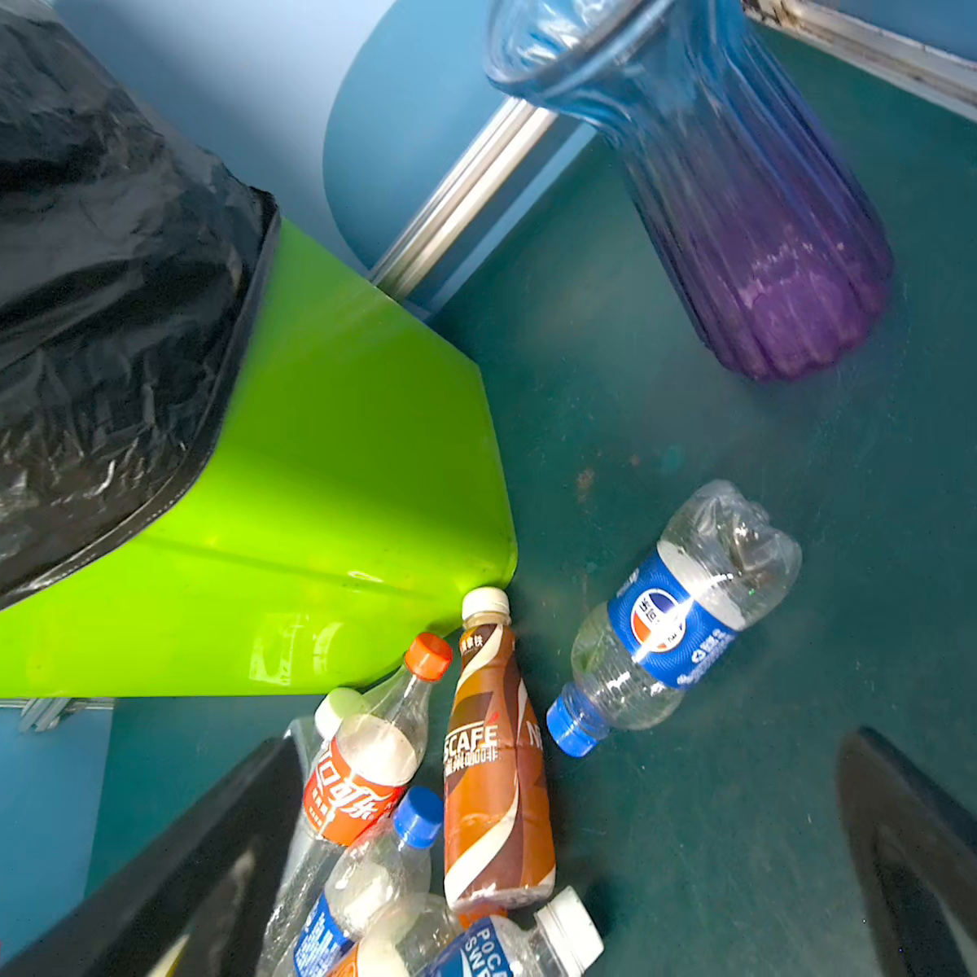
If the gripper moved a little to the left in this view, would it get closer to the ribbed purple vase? No.
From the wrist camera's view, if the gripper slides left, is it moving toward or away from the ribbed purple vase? Away from.
